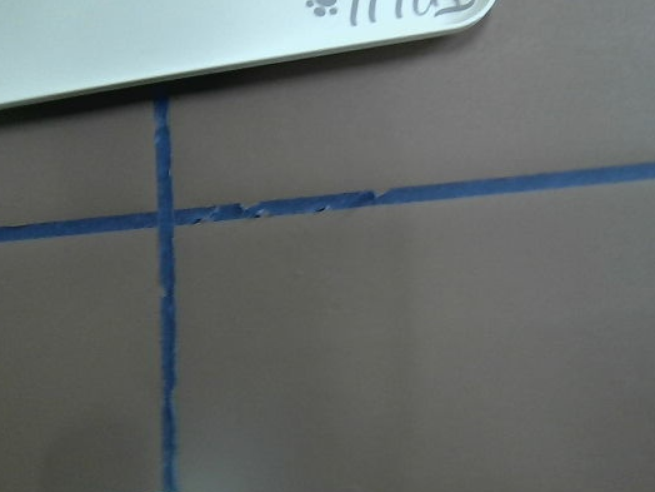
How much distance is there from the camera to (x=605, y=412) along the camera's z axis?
323 millimetres

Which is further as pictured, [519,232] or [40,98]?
[40,98]

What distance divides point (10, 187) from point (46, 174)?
0.025 metres

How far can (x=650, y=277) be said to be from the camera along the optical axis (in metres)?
0.328

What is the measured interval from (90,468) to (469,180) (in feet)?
0.922

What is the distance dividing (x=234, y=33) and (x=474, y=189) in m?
0.181

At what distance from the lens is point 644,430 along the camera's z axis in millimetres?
320

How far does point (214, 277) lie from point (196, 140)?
8.7 centimetres

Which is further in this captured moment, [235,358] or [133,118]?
[133,118]

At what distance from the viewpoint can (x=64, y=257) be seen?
36.4cm

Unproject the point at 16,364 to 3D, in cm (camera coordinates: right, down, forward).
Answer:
(-18.9, 7.2, 36.0)

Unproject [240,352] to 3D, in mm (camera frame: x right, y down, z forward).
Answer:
(-51, 63, 347)

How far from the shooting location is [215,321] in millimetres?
350

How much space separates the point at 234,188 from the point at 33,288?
0.456ft

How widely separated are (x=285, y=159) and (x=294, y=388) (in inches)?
5.42

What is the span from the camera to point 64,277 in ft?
1.190

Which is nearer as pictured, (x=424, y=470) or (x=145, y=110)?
(x=424, y=470)

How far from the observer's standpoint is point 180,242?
1.173ft

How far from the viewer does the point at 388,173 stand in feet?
1.146

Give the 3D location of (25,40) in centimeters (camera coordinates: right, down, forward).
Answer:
(-19.9, -13.5, 38.2)

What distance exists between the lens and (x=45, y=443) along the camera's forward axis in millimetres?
352
